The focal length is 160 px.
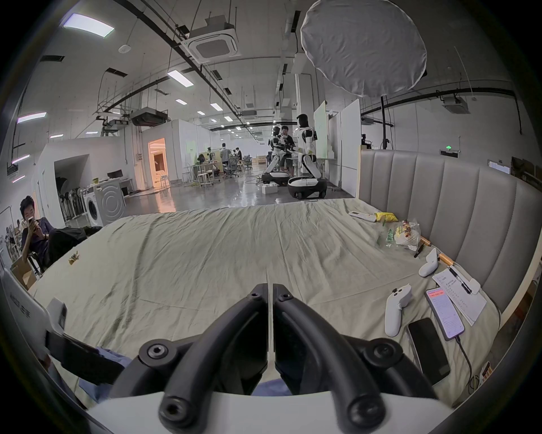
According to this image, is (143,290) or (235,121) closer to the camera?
(143,290)

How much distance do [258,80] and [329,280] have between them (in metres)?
7.66

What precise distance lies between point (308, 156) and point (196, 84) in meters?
5.85

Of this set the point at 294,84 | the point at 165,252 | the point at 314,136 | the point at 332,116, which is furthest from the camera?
the point at 294,84

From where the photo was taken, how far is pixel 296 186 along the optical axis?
9.290ft

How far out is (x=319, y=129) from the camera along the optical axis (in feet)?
12.00

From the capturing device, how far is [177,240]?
620mm

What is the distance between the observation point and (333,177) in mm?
3793

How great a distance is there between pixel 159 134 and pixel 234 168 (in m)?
3.88

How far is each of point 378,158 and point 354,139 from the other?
6.901 ft

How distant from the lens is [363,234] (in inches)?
22.58

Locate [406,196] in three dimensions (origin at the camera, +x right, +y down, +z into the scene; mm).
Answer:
(630, -98, 568)

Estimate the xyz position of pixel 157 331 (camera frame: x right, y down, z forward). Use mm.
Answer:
(-246, 246, 231)

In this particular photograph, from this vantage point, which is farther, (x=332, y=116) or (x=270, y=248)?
(x=332, y=116)

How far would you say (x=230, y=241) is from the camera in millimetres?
611

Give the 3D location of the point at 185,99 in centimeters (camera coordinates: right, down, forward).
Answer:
(-378.4, -523.9, 517.3)

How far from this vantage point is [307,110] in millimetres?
4975

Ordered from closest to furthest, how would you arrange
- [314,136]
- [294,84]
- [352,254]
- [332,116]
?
1. [352,254]
2. [314,136]
3. [332,116]
4. [294,84]

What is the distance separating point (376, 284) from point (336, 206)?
647 mm

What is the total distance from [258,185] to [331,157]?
213.7 centimetres

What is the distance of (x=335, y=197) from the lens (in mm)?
2889

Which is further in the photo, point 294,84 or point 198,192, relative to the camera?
point 294,84

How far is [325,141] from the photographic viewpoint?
3446 millimetres
